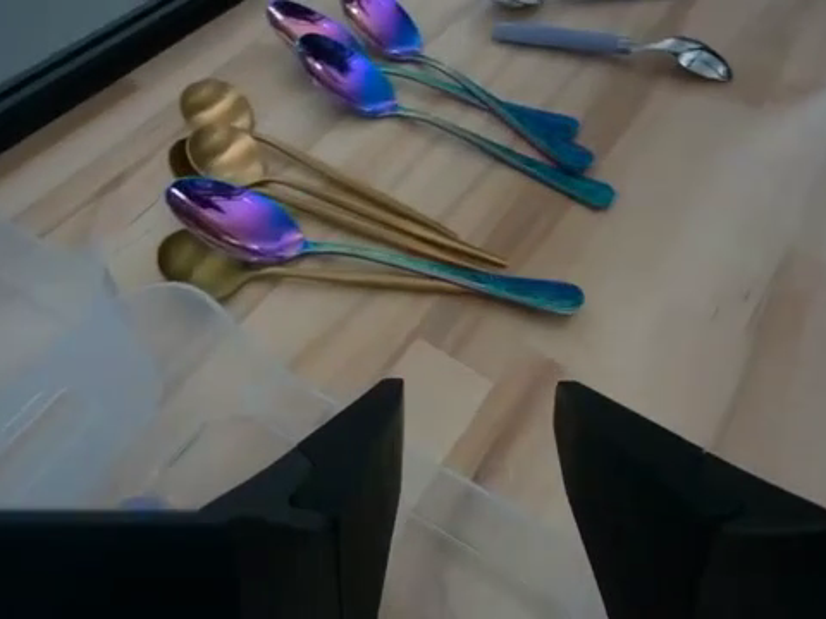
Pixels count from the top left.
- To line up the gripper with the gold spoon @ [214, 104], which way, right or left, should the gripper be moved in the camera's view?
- Left
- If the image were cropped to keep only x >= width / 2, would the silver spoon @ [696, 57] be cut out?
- No
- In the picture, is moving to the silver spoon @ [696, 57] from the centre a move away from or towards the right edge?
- Towards
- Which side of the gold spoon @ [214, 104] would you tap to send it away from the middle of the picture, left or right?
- Right
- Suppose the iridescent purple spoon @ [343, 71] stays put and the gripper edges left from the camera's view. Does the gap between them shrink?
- Yes
